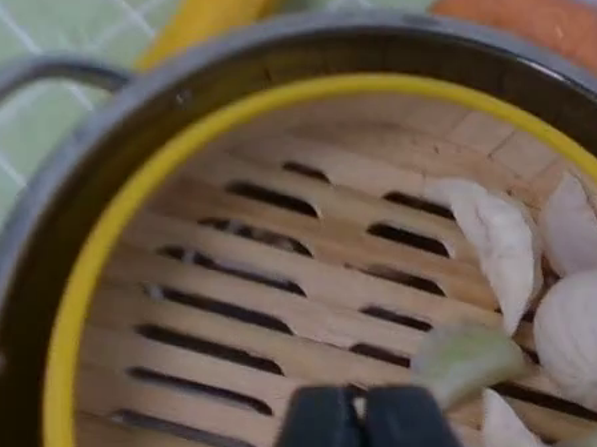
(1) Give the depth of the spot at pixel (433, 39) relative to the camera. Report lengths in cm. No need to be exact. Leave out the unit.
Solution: 37
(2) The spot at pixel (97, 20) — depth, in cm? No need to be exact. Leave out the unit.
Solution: 49
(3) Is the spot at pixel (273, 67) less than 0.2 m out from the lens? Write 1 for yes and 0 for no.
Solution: 0
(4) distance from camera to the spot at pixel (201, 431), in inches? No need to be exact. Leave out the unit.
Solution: 14
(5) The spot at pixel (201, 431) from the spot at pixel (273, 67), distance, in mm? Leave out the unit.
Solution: 112
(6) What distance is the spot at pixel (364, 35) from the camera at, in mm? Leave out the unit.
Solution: 369
